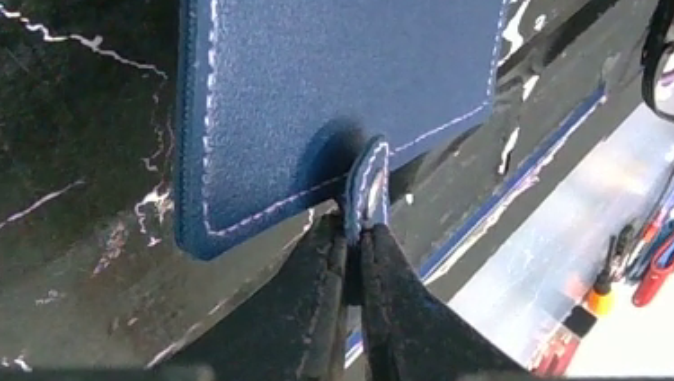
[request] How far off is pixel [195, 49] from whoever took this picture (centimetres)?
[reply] 9.8 cm
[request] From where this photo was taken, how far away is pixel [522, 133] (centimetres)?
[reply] 32.7 cm
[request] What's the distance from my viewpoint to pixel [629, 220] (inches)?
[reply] 30.0 in
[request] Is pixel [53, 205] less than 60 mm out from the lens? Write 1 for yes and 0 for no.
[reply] 0
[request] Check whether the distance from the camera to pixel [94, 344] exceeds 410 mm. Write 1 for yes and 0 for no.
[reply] 0
